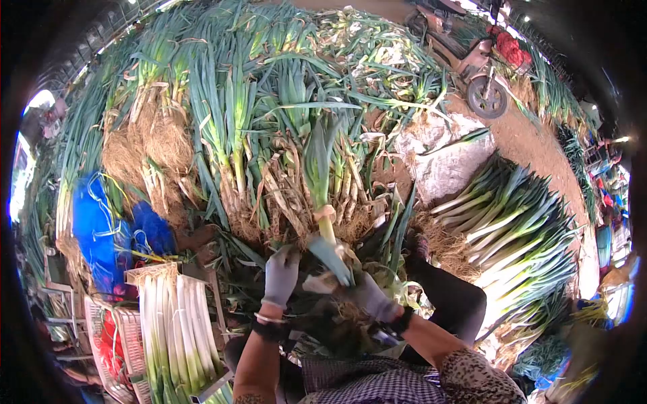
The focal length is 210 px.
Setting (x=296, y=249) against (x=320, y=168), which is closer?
(x=296, y=249)

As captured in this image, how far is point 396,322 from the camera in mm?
334

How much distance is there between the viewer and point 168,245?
725 mm

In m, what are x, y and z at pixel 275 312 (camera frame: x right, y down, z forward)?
(-0.094, 0.191, 0.324)

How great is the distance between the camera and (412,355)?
0.40 meters

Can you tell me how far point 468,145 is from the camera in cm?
114.2

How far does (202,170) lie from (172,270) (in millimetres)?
481

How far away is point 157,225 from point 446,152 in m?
1.61

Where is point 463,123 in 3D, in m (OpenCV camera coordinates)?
(0.982, -0.589, 1.193)

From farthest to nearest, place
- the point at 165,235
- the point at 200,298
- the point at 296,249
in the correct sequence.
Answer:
1. the point at 165,235
2. the point at 200,298
3. the point at 296,249

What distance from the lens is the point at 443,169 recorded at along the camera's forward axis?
1020mm

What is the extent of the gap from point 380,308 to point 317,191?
0.31 meters

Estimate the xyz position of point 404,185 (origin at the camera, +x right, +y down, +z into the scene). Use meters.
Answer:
(0.363, -0.092, 0.946)

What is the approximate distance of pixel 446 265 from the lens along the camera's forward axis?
715mm

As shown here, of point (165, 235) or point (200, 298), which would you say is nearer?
point (200, 298)

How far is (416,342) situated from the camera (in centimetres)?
30.8

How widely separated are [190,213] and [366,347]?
0.87 meters

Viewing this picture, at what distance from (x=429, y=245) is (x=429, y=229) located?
0.07m

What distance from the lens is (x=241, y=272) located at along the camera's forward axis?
722 mm

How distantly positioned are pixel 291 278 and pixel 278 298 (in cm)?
4.8

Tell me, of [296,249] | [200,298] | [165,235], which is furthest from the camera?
[165,235]

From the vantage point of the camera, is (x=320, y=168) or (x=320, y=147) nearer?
(x=320, y=168)

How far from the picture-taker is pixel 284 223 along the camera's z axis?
72.5 centimetres
